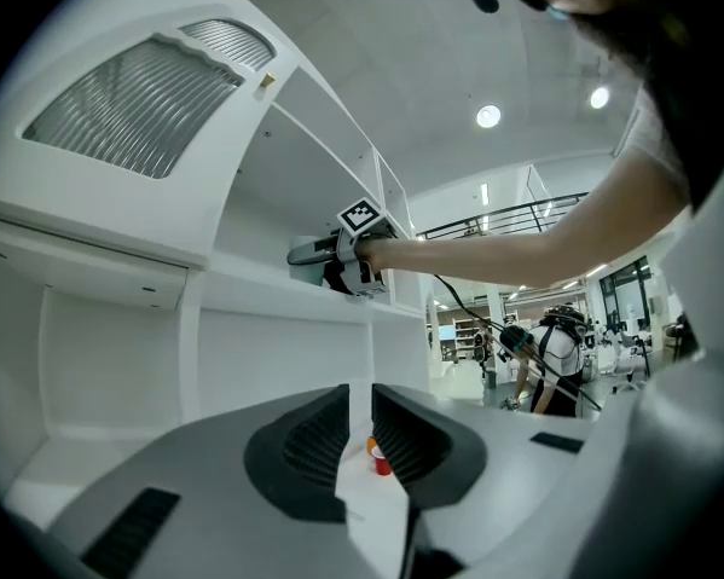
[INFO] camera-to-point at (x=289, y=235) distance: 0.51m
[INFO] range to the point at (x=389, y=173): 0.72m
[INFO] distance camera to the point at (x=273, y=320): 0.43m
[INFO] measured depth of the point at (x=509, y=195): 4.29m
[INFO] the point at (x=405, y=169)–the point at (x=273, y=320) distance: 5.49m
[INFO] range the point at (x=389, y=173) to the point at (x=388, y=145): 4.44m
[INFO] the point at (x=388, y=145) distance from lens: 3.87m
[INFO] the point at (x=405, y=169) z-depth: 4.50m
